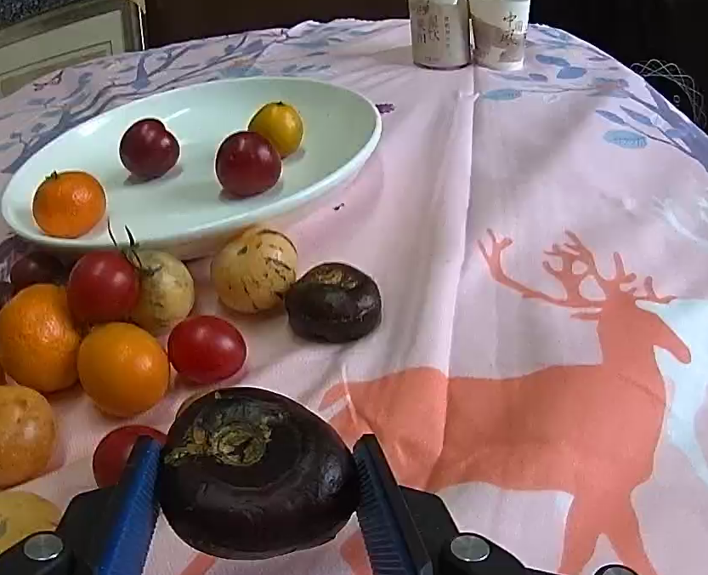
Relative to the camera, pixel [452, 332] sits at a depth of 22.0cm.
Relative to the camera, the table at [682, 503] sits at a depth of 14.6cm.
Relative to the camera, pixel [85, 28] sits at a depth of 116.9cm.
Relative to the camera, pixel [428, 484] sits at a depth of 16.3cm.
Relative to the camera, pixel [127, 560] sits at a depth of 7.7cm.
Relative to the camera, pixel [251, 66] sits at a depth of 57.4cm.
